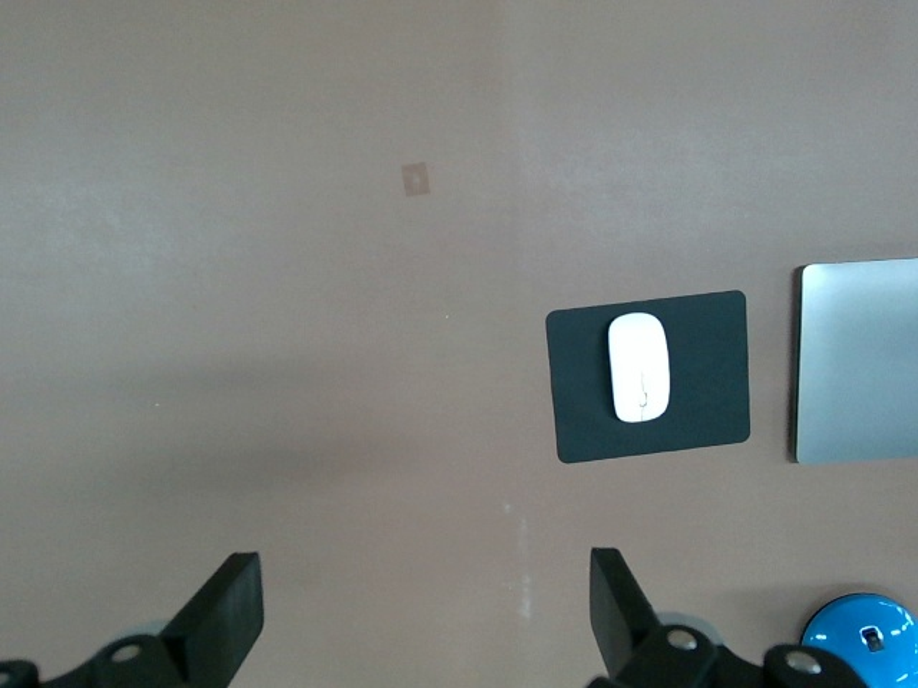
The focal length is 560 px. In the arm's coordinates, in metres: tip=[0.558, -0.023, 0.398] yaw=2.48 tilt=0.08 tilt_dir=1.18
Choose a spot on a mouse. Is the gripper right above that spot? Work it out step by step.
Mouse: pixel (639, 351)
Spot straight below the gripper: (445, 347)
Gap right in the picture ≈ 0.194 m
Gap up in the picture ≈ -0.008 m
Picture right, in the arm's axes = (cos(yaw), sin(yaw)) = (cos(2.48), sin(2.48)) = (-0.789, 0.614)
Picture up, in the arm's axes = (-sin(yaw), cos(yaw)) = (-0.614, -0.789)
Move = gap right × picture right + gap up × picture up = 0.194 × (-0.789, 0.614) + (-0.008) × (-0.614, -0.789) = (-0.148, 0.125) m
Target = tip + move = (0.558, -0.023) + (-0.148, 0.125) = (0.410, 0.102) m
Length of the move = √((-0.148)² + 0.125²) = 0.194 m
Lined up (within 0.02 m)? 0.194 ≥ 0.02, so no
